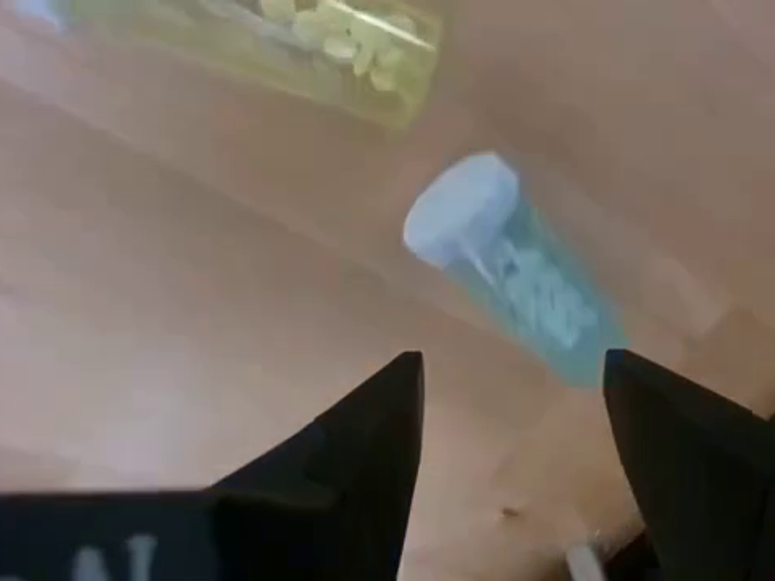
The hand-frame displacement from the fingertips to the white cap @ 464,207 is 1.1 centimeters left, 3.3 centimeters up and 1.5 centimeters forward.
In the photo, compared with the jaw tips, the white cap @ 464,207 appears higher.
